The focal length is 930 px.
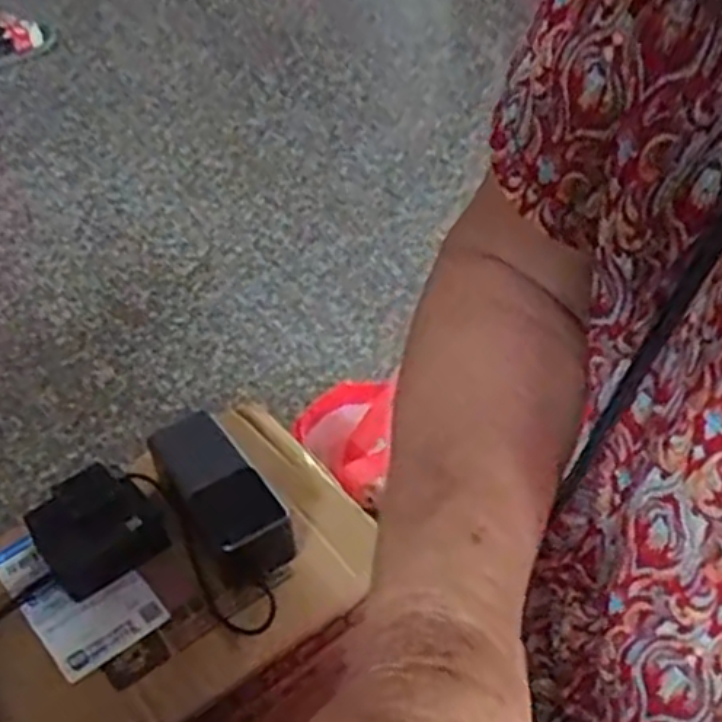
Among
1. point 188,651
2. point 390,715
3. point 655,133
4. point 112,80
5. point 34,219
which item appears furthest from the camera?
point 112,80

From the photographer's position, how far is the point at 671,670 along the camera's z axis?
0.304m

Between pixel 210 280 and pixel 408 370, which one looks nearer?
pixel 408 370

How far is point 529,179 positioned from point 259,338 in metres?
0.909

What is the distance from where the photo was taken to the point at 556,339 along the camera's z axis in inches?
12.92

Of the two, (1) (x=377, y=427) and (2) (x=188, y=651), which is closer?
(2) (x=188, y=651)

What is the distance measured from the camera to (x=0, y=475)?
1.058m

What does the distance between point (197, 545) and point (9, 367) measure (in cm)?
66.9

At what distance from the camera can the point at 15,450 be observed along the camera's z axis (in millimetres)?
1082

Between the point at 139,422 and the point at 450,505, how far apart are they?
35.83 inches

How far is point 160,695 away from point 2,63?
4.712ft

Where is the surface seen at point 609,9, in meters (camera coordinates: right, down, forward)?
(0.069, -0.098, 0.261)

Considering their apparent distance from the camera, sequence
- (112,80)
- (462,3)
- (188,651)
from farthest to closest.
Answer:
(462,3) > (112,80) > (188,651)

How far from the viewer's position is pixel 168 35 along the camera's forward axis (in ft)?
5.902

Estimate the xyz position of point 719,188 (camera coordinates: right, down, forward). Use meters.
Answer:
(0.103, -0.049, 0.269)

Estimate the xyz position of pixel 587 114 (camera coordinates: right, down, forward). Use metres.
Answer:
(0.068, -0.074, 0.280)

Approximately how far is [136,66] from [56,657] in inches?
52.36

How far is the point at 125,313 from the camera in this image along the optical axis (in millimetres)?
1240

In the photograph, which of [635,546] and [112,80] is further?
[112,80]

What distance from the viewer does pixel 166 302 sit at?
1.253 m

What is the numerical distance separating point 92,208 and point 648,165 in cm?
124.3

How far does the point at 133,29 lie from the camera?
5.843 ft

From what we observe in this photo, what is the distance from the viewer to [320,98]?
162.6 cm
